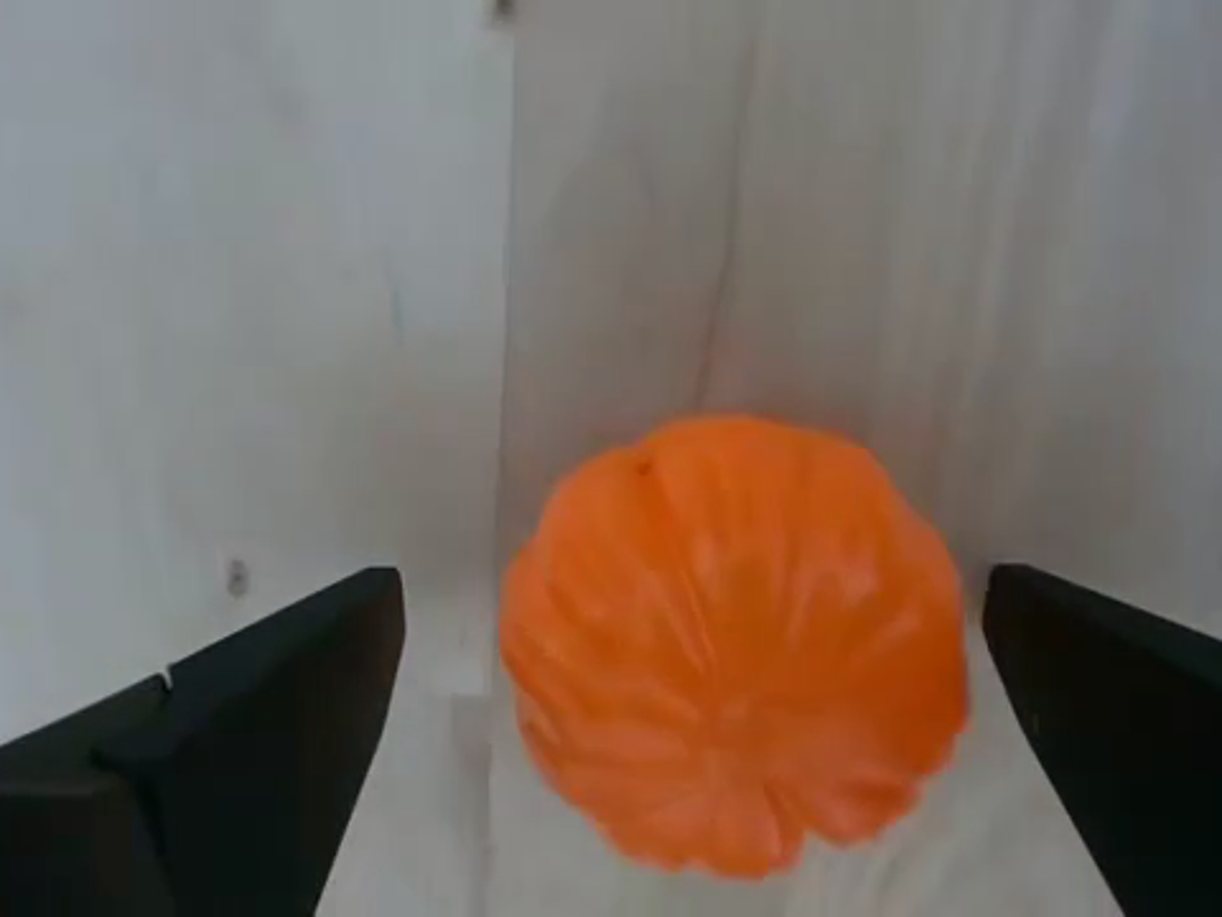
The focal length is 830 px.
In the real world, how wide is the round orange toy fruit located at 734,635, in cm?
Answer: About 5.0 cm across.
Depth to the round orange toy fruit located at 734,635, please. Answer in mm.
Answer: Somewhere near 81 mm.
